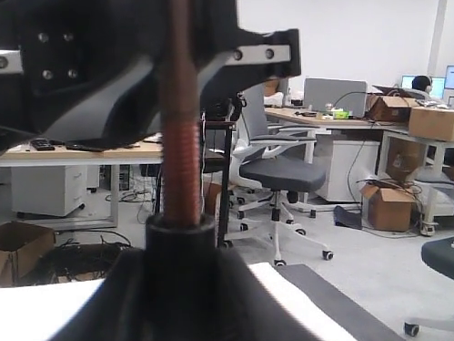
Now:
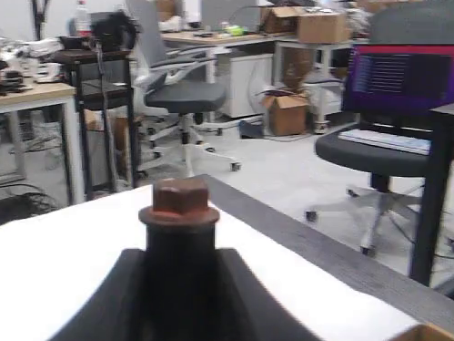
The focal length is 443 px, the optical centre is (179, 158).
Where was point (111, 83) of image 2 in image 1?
[209, 149]
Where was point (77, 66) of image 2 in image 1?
hidden
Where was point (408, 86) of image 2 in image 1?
out of view
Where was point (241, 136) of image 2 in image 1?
[336, 222]
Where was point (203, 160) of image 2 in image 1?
[292, 240]
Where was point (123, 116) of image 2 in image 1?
[216, 182]
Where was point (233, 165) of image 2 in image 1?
[325, 253]
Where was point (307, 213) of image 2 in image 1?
[406, 325]
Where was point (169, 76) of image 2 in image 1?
[267, 150]
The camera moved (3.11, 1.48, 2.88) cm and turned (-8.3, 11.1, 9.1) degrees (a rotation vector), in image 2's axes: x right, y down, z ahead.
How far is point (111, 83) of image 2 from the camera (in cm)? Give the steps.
Same point in image 1: (209, 149)
Lens distortion: small
Corrected for the turn = (209, 149) rotated by (8.3, -11.1, -9.1) degrees = (116, 86)
Parallax in x = 116 - 111 = 5 px, too small to triangulate
Estimated depth ≈ 232.5 cm
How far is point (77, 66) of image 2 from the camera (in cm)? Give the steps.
Same point in image 1: hidden, so can't triangulate
Estimated depth ≈ 200.9 cm
